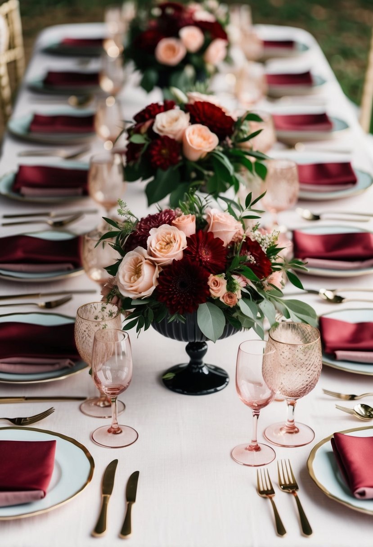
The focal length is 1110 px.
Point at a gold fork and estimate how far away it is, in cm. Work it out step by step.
Position in the image: (292, 489)
Edge pixels: (281, 460), (309, 535)
Size in the image = √((309 - 281)² + (535 - 460)²) = 80 px
True size ≈ 11.8 cm
Depth = focal length · true size / size in the image = 1110 · 11.8 / 80 = 163.7 cm
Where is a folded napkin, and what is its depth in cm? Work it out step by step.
Position in the image: (50, 181)
Edge pixels: (14, 180), (87, 182)
Size in the image = √((87 - 14)² + (182 - 180)²) = 73 px
True size ≈ 17.6 cm
Depth = focal length · true size / size in the image = 1110 · 17.6 / 73 = 267.6 cm
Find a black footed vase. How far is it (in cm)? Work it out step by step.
Position in the image: (195, 352)
Edge pixels: (182, 323), (203, 394)
Size in the image = √((203 - 182)² + (394 - 323)²) = 74 px
True size ≈ 12.6 cm
Depth = focal length · true size / size in the image = 1110 · 12.6 / 74 = 189.0 cm
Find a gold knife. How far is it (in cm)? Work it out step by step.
Position in the image: (105, 498)
Edge pixels: (98, 536), (113, 459)
Size in the image = √((113 - 98)² + (536 - 459)²) = 78 px
True size ≈ 11.4 cm
Depth = focal length · true size / size in the image = 1110 · 11.4 / 78 = 162.2 cm
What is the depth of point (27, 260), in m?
2.265
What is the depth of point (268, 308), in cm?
174.3
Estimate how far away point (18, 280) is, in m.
2.216
